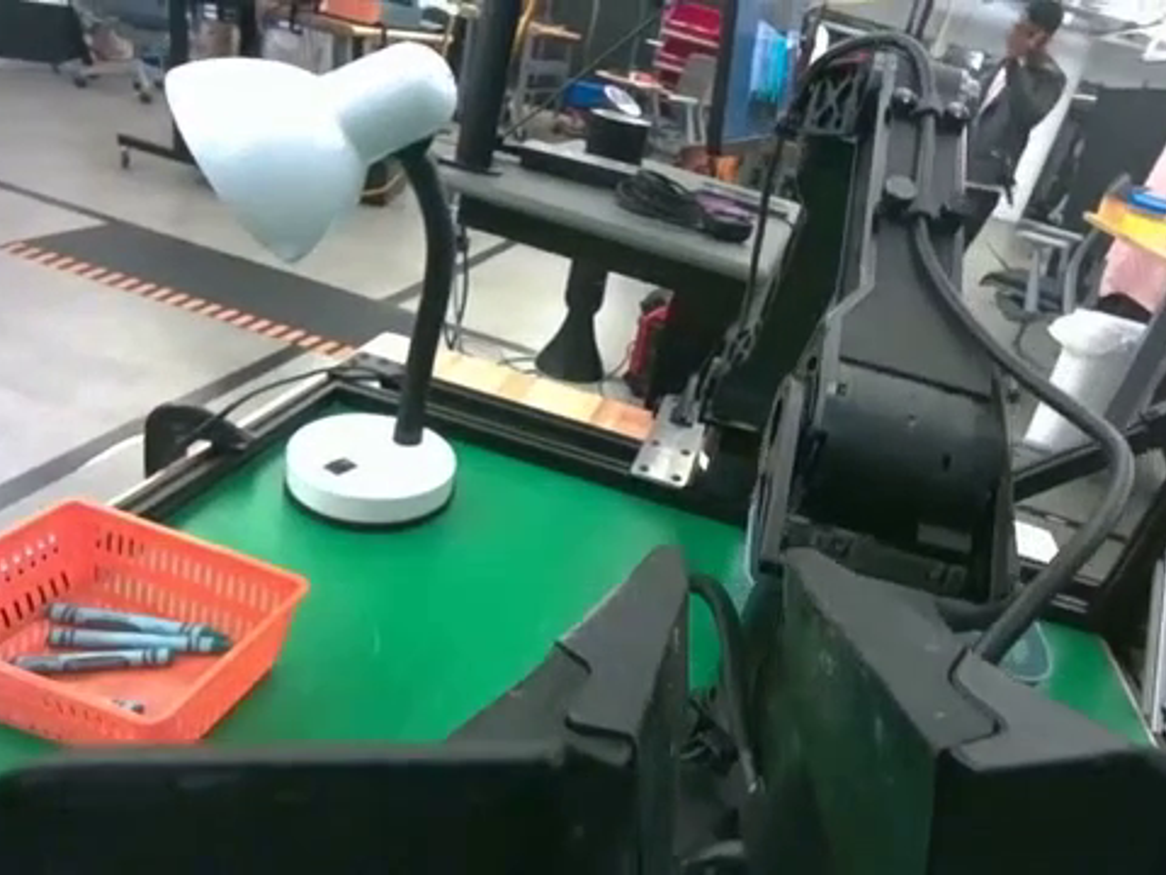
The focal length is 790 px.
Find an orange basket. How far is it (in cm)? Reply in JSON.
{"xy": [91, 557], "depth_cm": 44.4}
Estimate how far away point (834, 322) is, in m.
0.266
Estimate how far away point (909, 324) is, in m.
0.275
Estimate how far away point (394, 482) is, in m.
0.579
